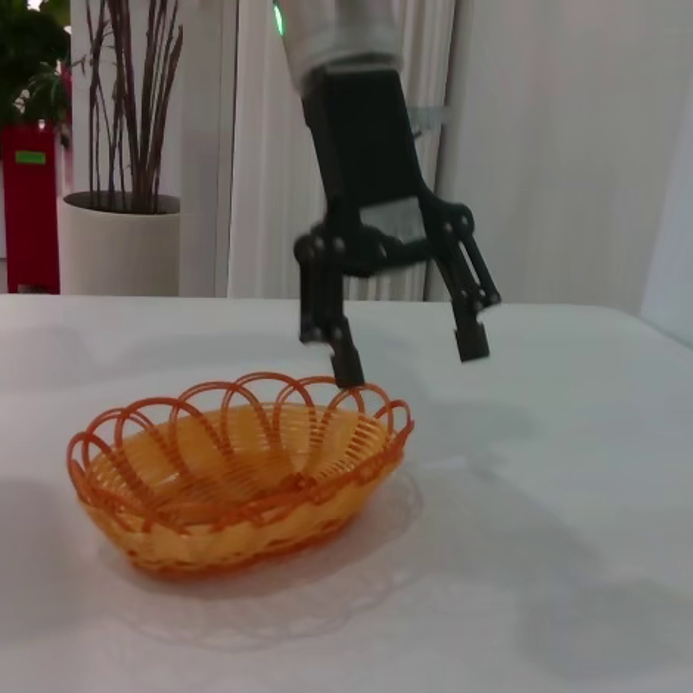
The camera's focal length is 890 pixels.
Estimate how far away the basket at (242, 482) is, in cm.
41.9
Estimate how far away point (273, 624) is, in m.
0.356
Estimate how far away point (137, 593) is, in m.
0.368
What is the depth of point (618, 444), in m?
0.562
